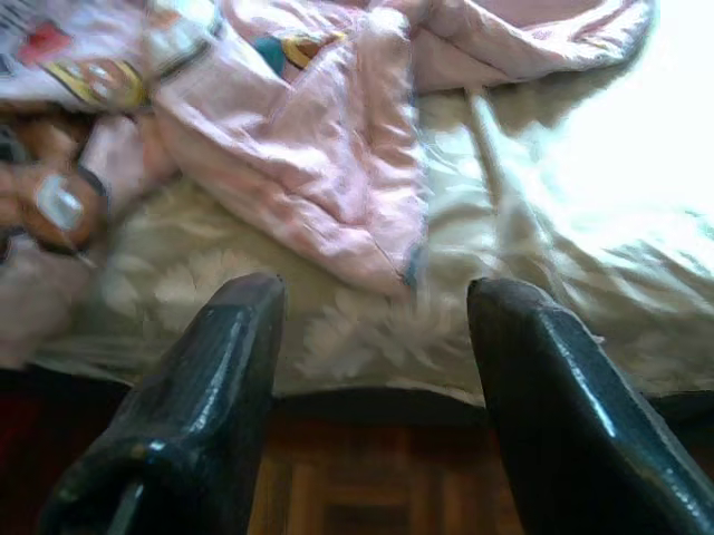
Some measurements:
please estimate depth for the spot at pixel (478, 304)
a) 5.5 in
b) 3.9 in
b
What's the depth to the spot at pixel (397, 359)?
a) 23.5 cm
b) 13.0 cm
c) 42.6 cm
c
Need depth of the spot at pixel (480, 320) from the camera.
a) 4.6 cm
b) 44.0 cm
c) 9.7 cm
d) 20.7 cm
c
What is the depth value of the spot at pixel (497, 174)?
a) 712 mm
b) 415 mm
b
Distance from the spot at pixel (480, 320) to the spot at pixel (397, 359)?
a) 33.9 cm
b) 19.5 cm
a
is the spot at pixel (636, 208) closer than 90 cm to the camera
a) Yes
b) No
a
